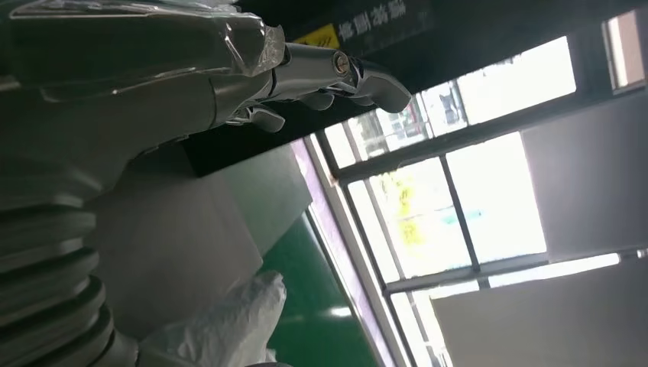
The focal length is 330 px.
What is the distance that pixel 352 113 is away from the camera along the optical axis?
302mm

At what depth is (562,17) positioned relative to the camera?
9.57 inches
